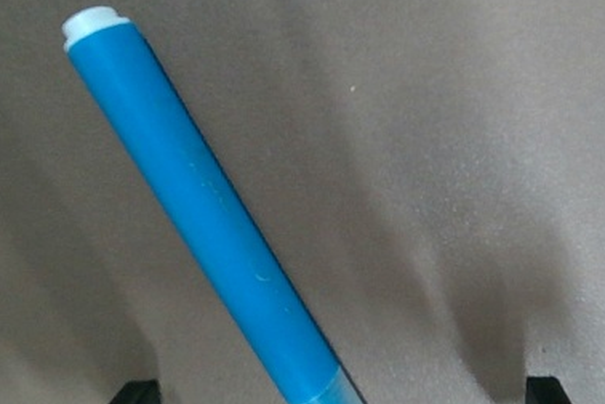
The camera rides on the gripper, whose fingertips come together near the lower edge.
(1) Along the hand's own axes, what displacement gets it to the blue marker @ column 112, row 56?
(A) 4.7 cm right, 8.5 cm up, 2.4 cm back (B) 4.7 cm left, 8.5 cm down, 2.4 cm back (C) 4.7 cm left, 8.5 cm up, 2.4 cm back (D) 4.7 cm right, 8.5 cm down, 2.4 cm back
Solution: (C)
